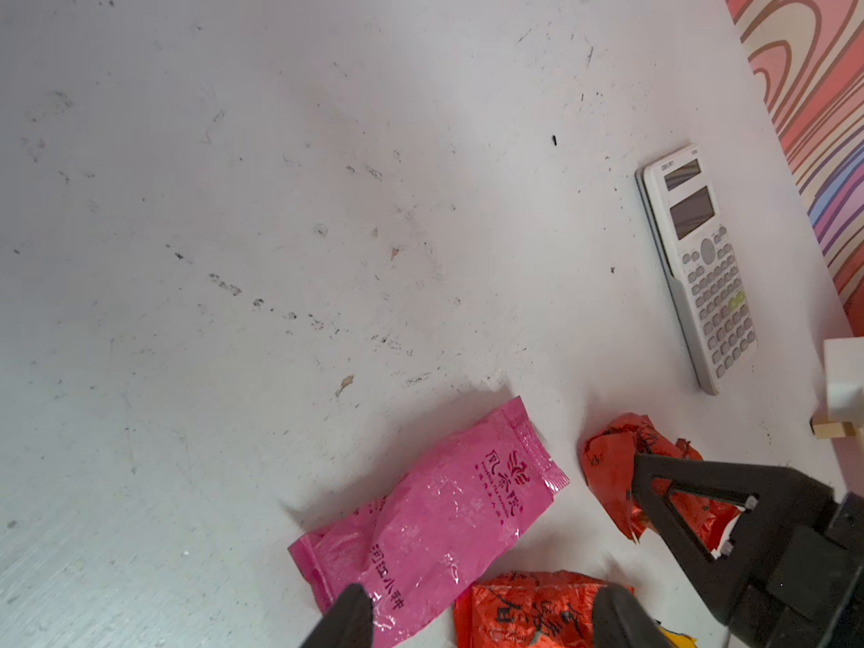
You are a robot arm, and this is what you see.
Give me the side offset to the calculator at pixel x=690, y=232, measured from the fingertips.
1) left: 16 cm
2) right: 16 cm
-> 2) right: 16 cm
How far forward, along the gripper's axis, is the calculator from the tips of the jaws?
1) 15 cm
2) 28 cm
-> 2) 28 cm
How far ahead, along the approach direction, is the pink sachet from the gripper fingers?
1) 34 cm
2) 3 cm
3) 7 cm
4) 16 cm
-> 3) 7 cm
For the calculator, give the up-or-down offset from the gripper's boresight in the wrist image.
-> up: 1 cm
